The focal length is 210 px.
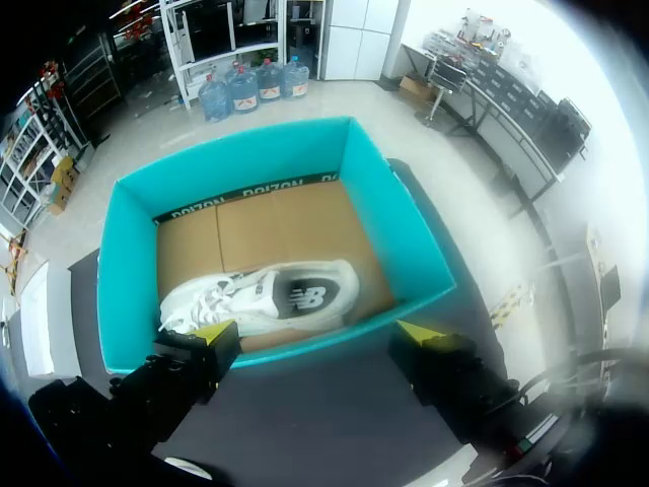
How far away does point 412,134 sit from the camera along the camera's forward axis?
5.781 ft

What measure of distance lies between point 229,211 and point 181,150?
0.512 ft

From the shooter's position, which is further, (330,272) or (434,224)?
(434,224)

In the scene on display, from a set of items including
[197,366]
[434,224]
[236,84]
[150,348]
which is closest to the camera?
[197,366]

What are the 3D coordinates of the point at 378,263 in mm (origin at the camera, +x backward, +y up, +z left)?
(-350, -29, -102)

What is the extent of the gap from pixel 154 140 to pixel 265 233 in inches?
91.31

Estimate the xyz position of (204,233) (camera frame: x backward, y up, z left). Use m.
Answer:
(-0.354, 0.022, 0.208)

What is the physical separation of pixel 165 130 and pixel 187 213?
2.240 metres

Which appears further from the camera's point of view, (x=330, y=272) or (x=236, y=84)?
(x=236, y=84)

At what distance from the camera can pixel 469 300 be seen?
341 millimetres

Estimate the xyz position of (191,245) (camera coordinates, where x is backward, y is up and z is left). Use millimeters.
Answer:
(-343, 2, 231)

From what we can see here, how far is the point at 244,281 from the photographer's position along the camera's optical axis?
23.6cm

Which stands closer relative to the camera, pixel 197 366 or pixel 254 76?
pixel 197 366

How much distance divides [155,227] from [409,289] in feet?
1.539

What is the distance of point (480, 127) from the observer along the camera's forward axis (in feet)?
5.947

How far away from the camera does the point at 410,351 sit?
0.080 metres

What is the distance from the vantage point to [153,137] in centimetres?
160.1

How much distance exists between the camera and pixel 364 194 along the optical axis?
34.0 cm

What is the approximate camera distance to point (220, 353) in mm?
79

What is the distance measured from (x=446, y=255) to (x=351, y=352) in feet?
0.874

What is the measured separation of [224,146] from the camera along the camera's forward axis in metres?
0.269

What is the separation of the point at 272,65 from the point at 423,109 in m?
1.839

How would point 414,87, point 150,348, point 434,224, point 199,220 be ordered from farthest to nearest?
point 414,87 > point 434,224 > point 199,220 > point 150,348
